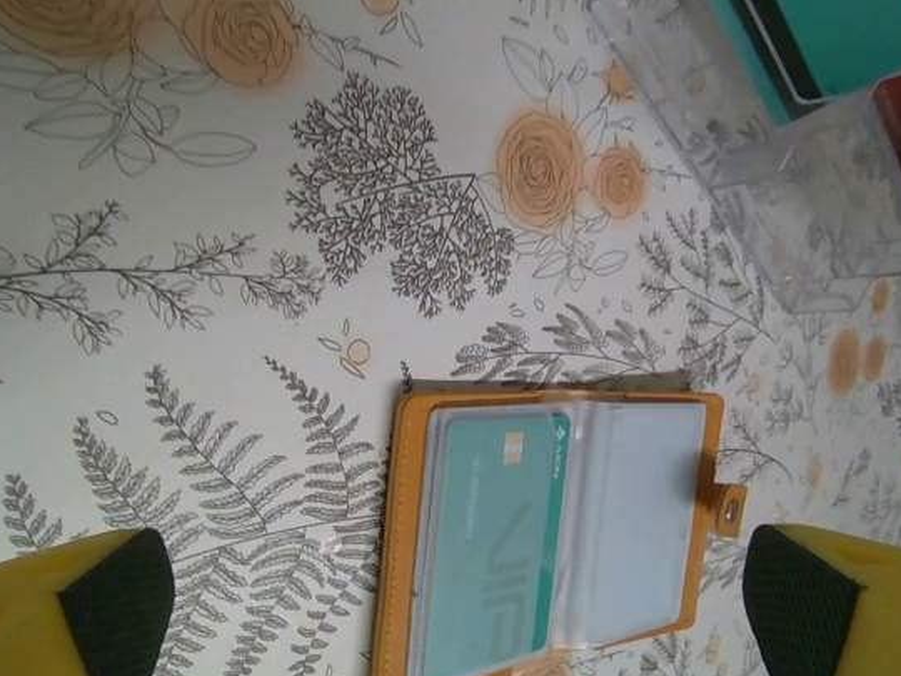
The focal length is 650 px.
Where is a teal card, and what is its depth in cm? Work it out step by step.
Pixel: (489, 598)
Opposite edges: (479, 673), (506, 416)
Size in the image = sqrt((506 - 479)**2 + (673 - 416)**2) = 258 px
True size ~ 8.8 cm
Depth = focal length * true size / size in the image = 650 * 8.8 / 258 = 22.2 cm
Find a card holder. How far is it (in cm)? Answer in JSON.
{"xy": [551, 518], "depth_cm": 23.1}
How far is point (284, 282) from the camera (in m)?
0.176
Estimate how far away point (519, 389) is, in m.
0.230
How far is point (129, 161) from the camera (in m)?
0.151
